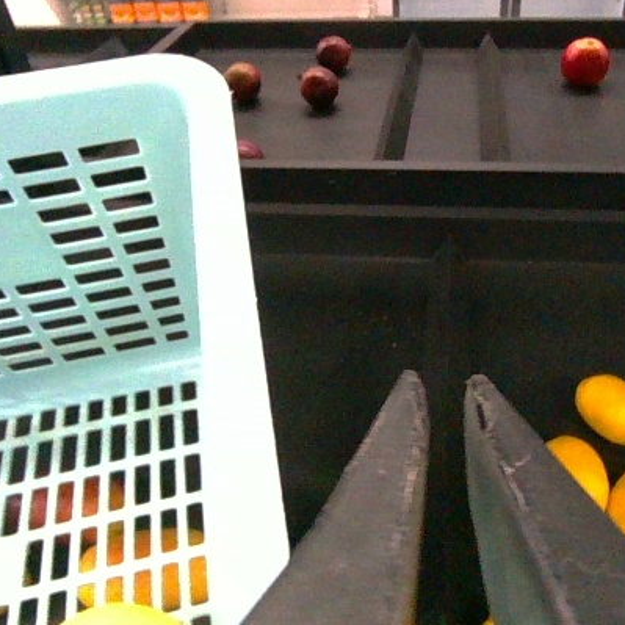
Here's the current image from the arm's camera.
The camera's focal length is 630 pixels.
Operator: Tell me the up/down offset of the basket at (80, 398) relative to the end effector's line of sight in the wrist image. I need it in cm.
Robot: Target offset 19.2 centimeters down.
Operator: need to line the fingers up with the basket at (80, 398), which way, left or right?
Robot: The basket at (80, 398)? left.
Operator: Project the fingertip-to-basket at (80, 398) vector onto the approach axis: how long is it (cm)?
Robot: 20.4 centimeters in the pointing direction.
